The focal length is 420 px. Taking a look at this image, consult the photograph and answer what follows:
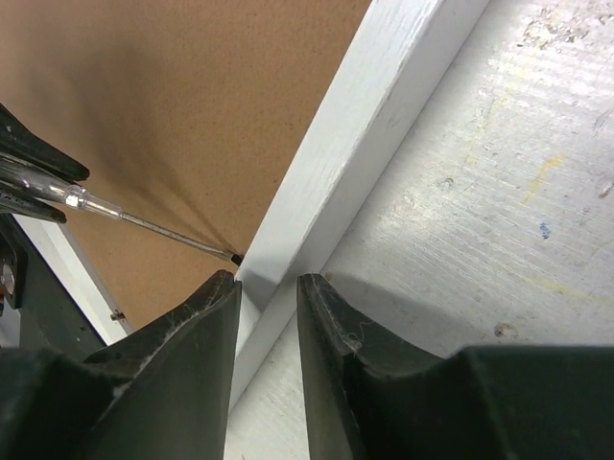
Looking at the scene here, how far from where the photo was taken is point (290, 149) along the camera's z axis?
0.139 m

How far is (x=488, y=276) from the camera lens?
0.412 feet

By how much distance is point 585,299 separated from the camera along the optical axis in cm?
11.2

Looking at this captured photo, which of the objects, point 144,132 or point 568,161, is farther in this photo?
point 144,132

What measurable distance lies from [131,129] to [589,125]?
0.179 meters

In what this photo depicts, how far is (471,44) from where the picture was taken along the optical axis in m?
0.120

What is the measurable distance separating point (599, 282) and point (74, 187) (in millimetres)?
182

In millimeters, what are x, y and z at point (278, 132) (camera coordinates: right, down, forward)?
(-10, -33, 140)

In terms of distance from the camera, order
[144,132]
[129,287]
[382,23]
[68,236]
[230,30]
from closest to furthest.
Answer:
[382,23] → [230,30] → [144,132] → [129,287] → [68,236]

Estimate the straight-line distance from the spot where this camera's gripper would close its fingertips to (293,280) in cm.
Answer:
0.9

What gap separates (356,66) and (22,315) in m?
0.424

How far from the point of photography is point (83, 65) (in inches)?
8.55

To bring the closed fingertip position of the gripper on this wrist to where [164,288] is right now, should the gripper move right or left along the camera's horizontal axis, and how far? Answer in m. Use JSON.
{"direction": "left", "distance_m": 0.054}

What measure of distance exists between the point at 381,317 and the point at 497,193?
0.057 meters

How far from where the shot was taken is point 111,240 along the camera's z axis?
0.222 meters

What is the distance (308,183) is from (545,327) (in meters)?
0.078

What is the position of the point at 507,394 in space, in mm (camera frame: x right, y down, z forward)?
(15, 12, 32)

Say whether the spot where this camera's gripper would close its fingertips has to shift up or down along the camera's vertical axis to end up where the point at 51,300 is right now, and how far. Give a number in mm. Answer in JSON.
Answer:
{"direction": "down", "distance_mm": 43}

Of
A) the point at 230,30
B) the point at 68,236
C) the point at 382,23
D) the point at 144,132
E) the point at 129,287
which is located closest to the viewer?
the point at 382,23

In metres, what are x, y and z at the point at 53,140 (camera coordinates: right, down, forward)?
(-0.162, -0.057, 0.251)

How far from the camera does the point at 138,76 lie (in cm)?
18.6

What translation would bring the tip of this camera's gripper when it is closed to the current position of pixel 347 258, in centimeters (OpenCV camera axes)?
(2.9, -0.8, 0.6)

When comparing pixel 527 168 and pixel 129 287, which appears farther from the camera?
pixel 129 287

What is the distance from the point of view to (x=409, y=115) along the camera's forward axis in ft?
0.416

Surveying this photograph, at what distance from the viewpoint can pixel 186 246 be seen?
18.0 cm

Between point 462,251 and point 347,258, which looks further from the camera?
point 347,258

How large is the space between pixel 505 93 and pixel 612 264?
51mm
